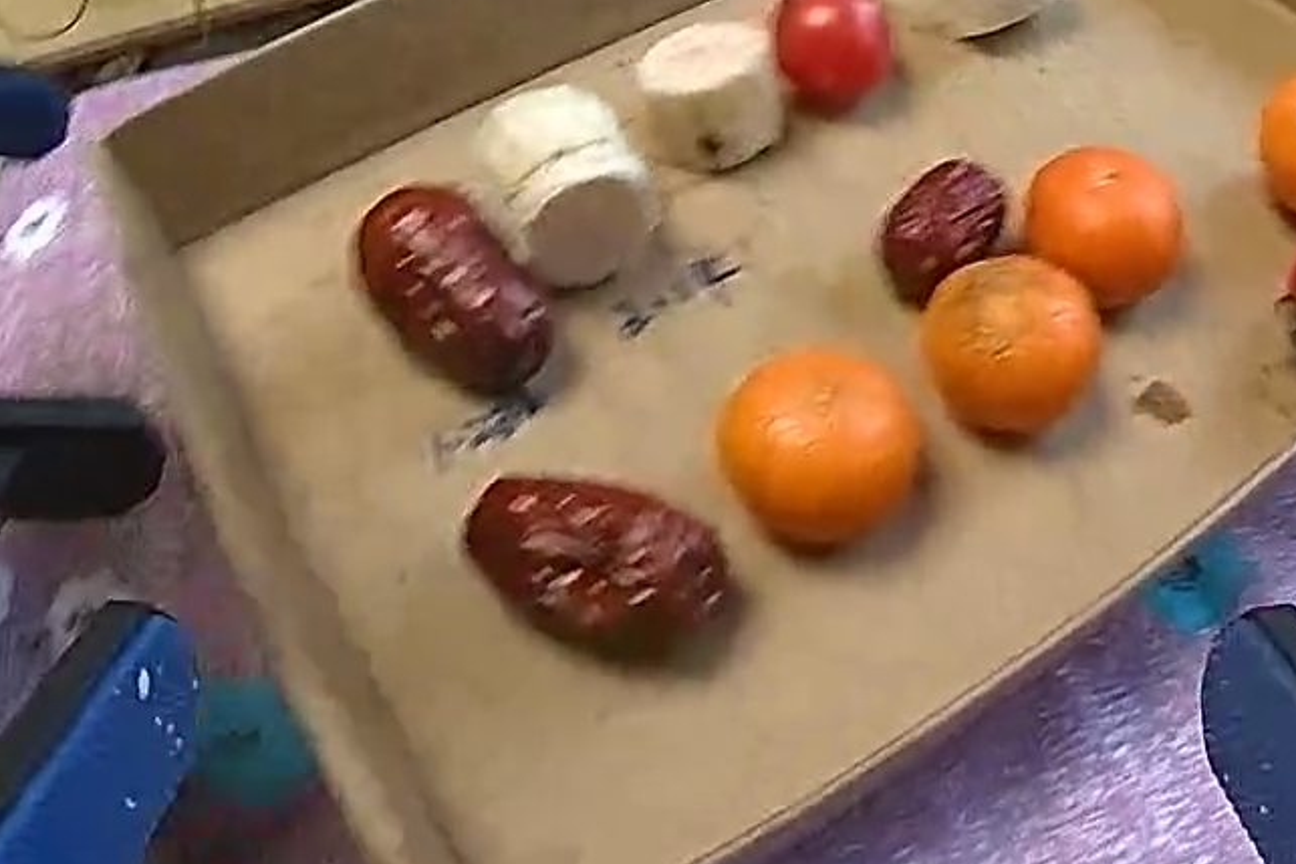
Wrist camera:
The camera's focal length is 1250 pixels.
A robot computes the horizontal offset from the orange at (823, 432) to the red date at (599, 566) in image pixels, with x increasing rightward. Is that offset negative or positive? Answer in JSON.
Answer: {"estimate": "negative"}
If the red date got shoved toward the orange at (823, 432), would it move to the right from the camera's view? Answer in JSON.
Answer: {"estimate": "yes"}
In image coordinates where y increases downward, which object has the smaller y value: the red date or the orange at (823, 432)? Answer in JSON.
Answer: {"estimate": "the orange"}
